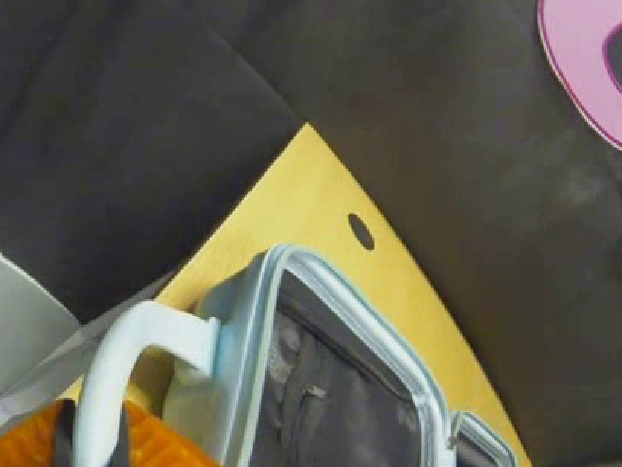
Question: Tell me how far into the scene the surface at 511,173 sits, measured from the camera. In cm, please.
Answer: Close to 65.0 cm.

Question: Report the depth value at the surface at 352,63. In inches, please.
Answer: 24.8 in or so.

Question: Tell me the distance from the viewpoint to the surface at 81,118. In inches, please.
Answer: 26.3 in.

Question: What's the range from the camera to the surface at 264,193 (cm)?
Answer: The camera is 42.8 cm from the surface at 264,193.

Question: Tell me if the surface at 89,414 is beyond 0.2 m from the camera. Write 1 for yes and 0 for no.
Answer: 0

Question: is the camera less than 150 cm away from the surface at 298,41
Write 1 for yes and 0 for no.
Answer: 1

